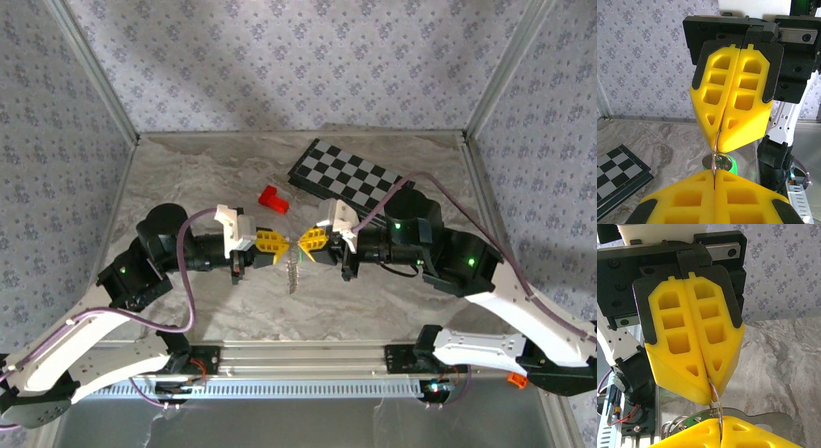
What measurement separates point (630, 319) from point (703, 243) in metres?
0.07

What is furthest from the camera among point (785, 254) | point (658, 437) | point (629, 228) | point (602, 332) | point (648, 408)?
point (785, 254)

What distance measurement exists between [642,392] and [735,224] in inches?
19.68

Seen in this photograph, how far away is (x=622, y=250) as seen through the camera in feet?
0.43

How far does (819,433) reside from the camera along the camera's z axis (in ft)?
1.63

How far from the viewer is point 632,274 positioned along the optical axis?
13.6 cm

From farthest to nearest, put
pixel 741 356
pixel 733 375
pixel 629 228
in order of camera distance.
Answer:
pixel 741 356 → pixel 733 375 → pixel 629 228

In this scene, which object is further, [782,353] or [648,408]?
[782,353]

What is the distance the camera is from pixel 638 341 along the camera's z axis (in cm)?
47.1

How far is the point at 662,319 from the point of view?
116 mm

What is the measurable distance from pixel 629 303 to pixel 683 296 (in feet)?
0.16

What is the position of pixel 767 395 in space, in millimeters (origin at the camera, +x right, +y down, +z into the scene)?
(148, 150, 573)

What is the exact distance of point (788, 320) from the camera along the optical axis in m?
0.81

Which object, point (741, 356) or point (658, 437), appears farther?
point (741, 356)

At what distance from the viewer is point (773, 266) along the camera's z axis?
0.74 m

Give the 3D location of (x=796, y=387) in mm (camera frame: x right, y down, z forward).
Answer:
(230, 137, 590)

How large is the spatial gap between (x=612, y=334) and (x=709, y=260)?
36.2cm

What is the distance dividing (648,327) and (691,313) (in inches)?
0.87

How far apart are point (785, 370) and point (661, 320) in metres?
0.58

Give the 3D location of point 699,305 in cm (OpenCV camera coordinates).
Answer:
(-0.5, -1.6, 12.0)

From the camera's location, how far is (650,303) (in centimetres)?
11.7

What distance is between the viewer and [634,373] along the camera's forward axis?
0.45 metres

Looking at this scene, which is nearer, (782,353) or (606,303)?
(606,303)
